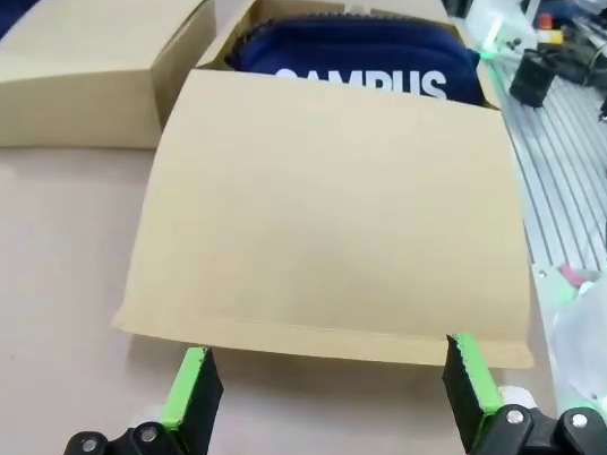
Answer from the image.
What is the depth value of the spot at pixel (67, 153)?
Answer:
35.4 cm
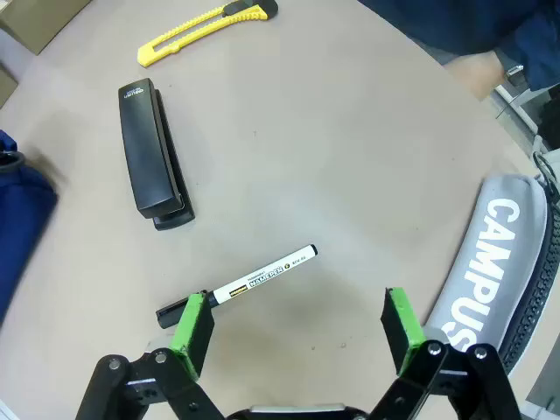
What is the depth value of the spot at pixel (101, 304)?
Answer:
22.9 cm
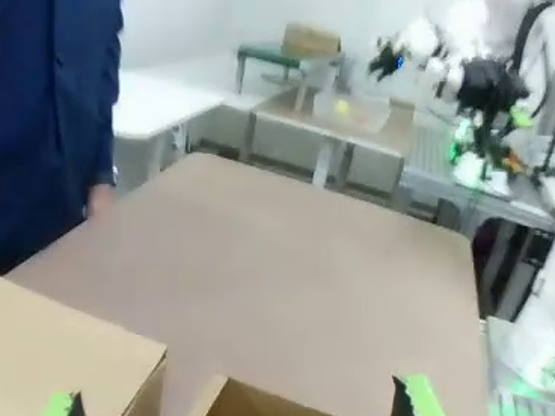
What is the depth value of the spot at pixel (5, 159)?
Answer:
58.4 cm
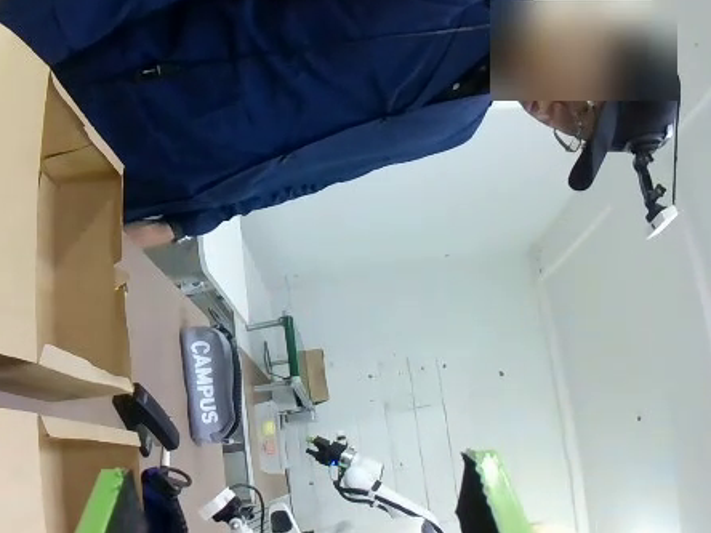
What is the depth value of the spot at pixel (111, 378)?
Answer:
43.9 cm
